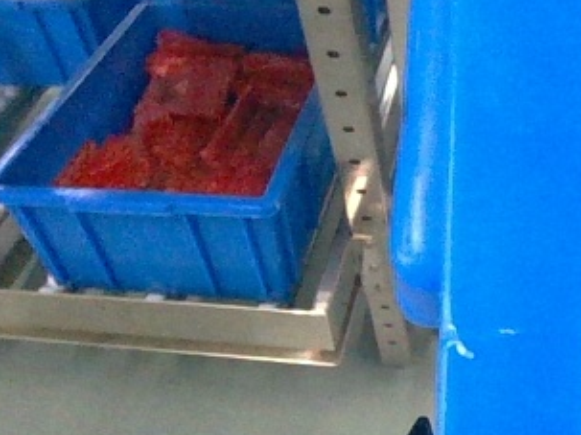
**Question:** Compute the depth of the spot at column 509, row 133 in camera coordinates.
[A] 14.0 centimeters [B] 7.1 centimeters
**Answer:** B

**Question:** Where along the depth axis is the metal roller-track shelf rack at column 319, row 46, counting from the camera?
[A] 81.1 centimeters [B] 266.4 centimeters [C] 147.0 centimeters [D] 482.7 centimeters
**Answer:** A

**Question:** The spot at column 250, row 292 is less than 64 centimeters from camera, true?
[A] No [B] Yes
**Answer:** A

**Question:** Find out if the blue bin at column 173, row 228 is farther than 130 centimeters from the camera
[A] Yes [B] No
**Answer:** B

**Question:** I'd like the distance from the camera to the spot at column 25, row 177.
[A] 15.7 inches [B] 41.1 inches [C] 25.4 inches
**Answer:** B

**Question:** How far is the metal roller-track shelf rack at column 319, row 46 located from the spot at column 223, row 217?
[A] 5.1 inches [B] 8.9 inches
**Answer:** B

